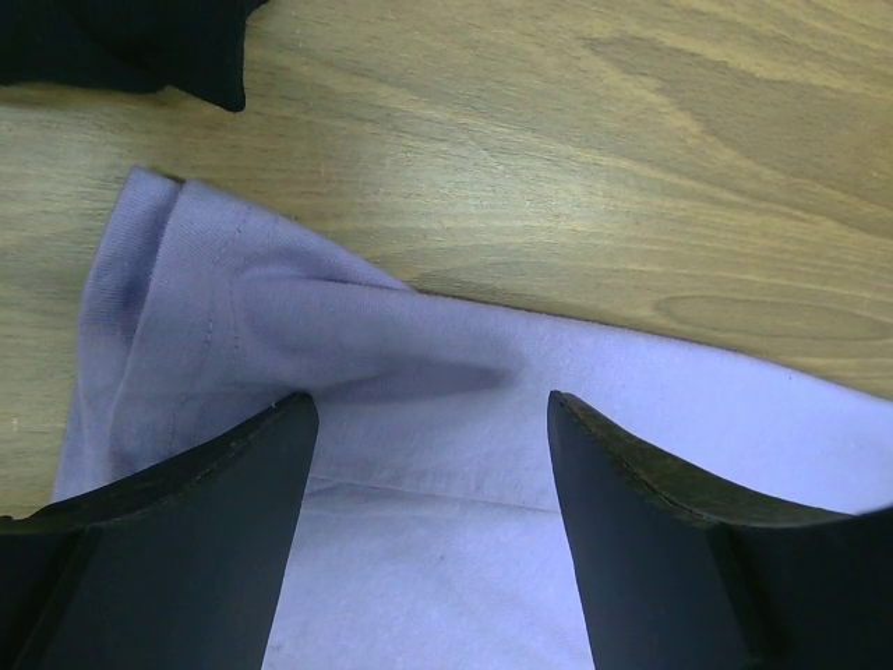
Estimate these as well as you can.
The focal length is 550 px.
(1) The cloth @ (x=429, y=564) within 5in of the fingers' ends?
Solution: yes
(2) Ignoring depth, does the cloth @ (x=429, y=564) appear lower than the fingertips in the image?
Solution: yes
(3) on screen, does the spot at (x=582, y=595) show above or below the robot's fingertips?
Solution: below
